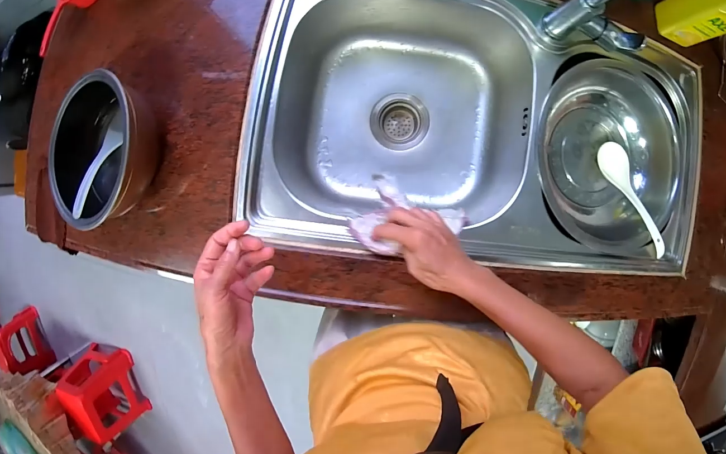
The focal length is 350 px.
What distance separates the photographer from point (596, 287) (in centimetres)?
42.6

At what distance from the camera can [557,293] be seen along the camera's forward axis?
42.8 centimetres

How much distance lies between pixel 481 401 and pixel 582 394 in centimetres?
11.0

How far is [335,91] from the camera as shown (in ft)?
2.02

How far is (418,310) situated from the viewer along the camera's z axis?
461 millimetres

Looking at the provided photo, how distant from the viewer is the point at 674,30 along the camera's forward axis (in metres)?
0.32

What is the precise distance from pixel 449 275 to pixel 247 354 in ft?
0.77

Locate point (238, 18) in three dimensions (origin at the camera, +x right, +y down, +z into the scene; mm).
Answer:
(-198, -291, 409)

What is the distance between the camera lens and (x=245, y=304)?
1.113 feet

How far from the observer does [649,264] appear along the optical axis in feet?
1.44

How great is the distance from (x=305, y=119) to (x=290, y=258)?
27.0 centimetres

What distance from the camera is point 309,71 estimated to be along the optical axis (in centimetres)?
56.9

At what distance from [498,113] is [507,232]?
23.9 cm

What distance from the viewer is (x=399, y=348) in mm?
369

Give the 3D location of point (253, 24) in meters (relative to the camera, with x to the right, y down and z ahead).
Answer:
(-0.171, -0.278, 0.411)

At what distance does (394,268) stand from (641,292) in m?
0.42

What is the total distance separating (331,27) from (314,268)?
0.40 meters

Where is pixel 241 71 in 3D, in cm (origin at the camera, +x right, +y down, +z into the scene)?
(-17.6, -20.5, 41.7)
